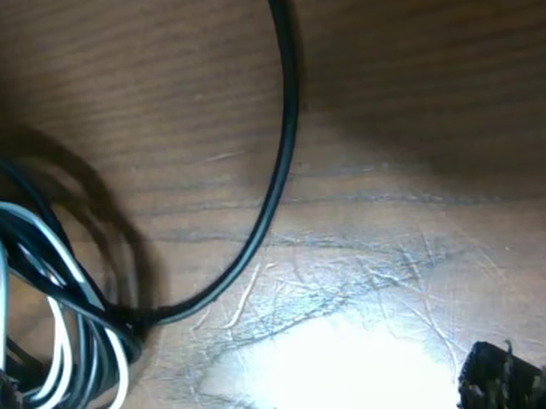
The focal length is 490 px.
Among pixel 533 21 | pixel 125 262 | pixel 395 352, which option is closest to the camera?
pixel 533 21

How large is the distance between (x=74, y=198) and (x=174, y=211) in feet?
0.14

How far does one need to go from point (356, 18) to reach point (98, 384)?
0.525 ft

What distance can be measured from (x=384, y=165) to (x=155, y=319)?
10.1cm

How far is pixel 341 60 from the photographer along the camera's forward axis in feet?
0.50

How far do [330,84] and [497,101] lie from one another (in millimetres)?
47

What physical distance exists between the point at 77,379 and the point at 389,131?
0.15 meters

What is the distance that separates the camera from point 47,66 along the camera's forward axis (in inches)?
7.08

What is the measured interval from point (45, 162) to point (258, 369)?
0.377 feet

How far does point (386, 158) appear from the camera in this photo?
0.15 metres

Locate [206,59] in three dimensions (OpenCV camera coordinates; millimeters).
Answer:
(-23, -49, 164)

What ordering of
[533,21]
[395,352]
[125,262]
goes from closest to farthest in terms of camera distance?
[533,21] < [395,352] < [125,262]

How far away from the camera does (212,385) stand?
0.590 feet

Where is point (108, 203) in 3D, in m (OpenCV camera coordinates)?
(-0.063, -0.001, 0.181)

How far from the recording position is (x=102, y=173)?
7.09 inches

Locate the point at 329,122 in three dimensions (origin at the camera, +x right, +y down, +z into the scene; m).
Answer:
(0.017, -0.026, 0.157)

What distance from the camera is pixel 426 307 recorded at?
0.16 m

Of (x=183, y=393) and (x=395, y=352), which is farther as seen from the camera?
(x=183, y=393)

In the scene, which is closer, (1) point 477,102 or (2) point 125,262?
(1) point 477,102

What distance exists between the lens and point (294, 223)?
164 mm

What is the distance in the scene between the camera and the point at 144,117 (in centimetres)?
17.3

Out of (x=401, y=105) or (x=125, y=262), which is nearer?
(x=401, y=105)

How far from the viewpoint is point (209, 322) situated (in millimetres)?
177
